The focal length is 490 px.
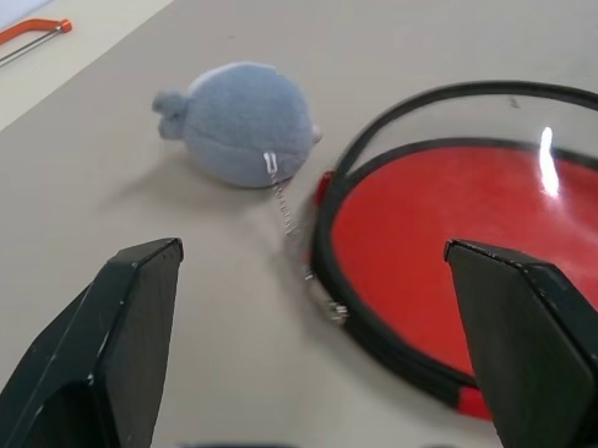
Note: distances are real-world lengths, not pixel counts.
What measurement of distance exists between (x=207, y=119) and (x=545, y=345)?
238 mm

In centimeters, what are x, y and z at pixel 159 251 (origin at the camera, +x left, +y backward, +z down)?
(2.6, -8.8, 0.5)

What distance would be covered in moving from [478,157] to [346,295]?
0.405 feet

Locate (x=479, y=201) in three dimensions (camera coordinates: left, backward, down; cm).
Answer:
(-9.5, -25.9, -1.2)

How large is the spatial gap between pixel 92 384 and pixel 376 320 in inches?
6.43

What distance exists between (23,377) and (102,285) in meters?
0.017

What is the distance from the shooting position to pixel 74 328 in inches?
2.53

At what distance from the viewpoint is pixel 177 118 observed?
0.289 meters

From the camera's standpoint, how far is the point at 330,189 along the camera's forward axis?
10.45 inches

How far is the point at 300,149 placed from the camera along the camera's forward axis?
28.7 centimetres

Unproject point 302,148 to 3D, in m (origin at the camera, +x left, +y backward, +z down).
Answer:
(-0.002, -0.287, -0.045)

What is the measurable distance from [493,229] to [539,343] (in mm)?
187

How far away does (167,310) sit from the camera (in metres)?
0.089

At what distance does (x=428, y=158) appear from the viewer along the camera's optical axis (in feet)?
0.917

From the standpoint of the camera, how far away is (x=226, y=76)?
27.1cm

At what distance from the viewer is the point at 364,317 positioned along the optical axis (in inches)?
8.28

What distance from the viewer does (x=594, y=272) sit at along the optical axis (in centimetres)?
22.7
